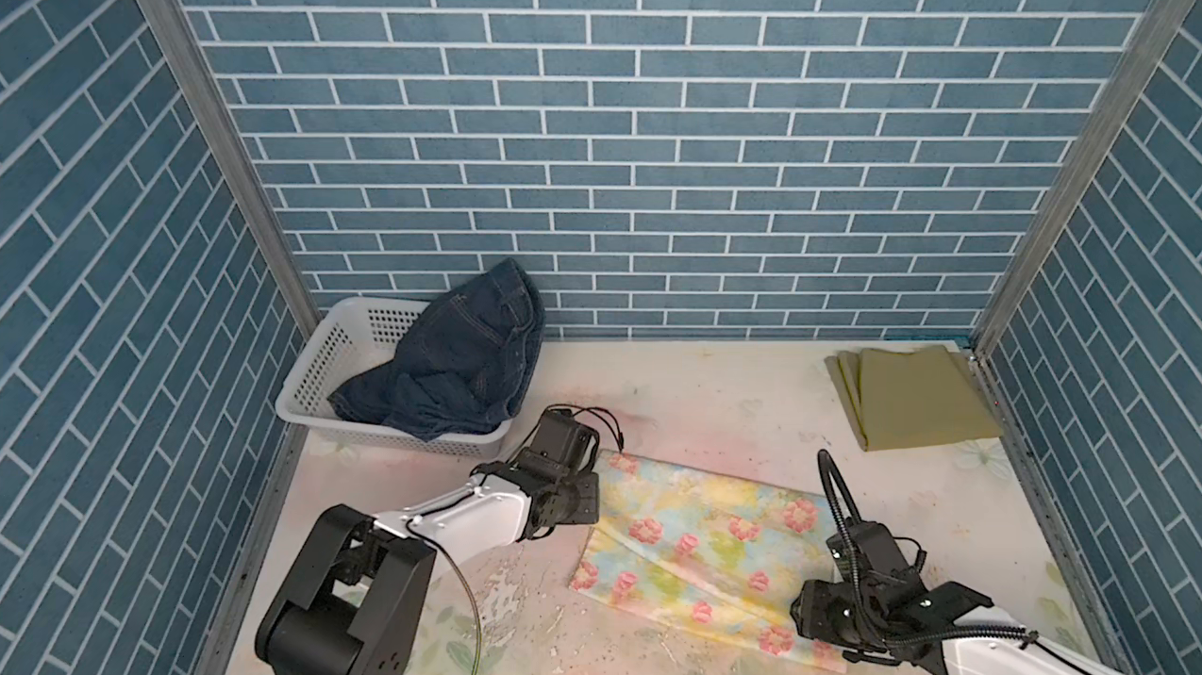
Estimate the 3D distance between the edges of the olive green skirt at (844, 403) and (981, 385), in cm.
23.2
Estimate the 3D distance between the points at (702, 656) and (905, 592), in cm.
29.7
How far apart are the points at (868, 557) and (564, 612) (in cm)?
41.7
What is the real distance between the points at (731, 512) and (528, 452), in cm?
36.0
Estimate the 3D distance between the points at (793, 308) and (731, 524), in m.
0.443
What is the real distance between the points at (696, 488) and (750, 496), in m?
0.078
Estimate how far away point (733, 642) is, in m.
0.881
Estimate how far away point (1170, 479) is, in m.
0.854
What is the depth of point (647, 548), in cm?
96.8
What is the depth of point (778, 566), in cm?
95.8
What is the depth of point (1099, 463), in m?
0.982
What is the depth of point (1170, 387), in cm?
85.3
